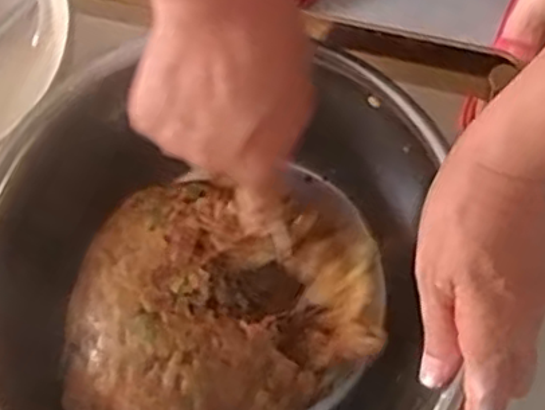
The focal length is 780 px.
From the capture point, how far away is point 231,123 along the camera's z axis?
1.148 ft

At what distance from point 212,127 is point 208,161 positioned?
19 millimetres

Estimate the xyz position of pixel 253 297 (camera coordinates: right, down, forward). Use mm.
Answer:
(-11, 55, 467)

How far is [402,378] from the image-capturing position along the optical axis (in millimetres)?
461

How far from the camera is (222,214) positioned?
17.97 inches

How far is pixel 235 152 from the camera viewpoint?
35.6 centimetres

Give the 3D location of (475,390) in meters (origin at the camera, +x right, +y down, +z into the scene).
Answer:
(0.097, 0.088, 0.367)

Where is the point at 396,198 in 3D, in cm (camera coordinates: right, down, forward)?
(8.1, -0.4, 49.9)

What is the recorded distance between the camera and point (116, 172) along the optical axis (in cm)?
49.3

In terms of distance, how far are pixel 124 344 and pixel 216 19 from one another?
0.603 ft

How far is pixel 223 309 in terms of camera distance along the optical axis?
1.514ft

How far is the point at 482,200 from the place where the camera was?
349mm

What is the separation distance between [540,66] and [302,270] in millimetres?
184

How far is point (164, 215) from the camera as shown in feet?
1.493

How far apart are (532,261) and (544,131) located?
6.6cm

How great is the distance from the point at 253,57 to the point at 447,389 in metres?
0.189

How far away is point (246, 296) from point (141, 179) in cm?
10.6

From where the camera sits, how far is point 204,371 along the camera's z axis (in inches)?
16.35
